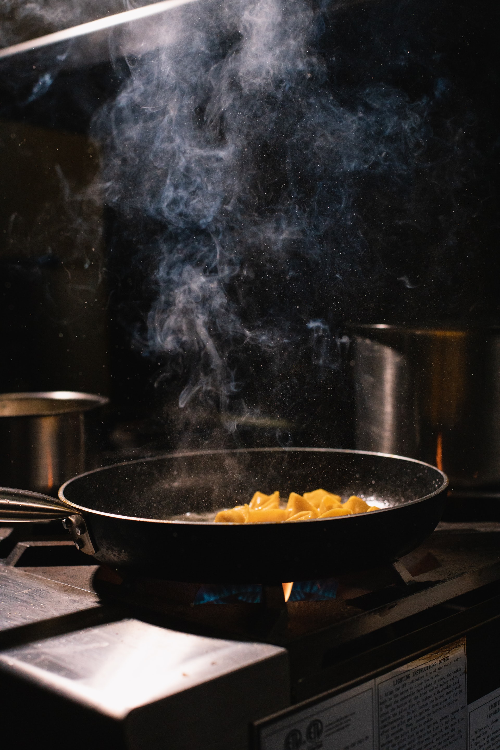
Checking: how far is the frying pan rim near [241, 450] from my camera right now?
81.6 centimeters
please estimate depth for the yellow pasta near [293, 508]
70.9 centimeters
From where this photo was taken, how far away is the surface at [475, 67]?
84.5 centimeters
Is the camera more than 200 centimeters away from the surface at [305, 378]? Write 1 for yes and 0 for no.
0
